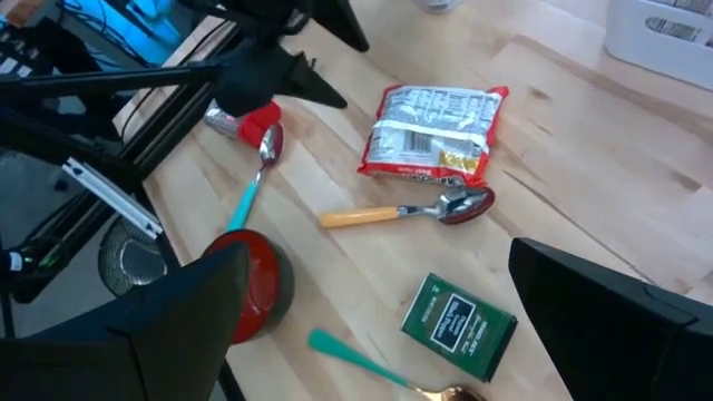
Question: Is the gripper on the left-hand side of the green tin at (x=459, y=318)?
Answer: Yes

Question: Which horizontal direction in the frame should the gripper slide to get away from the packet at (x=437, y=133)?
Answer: Left

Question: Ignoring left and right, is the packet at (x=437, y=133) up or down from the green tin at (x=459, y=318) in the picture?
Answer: Up

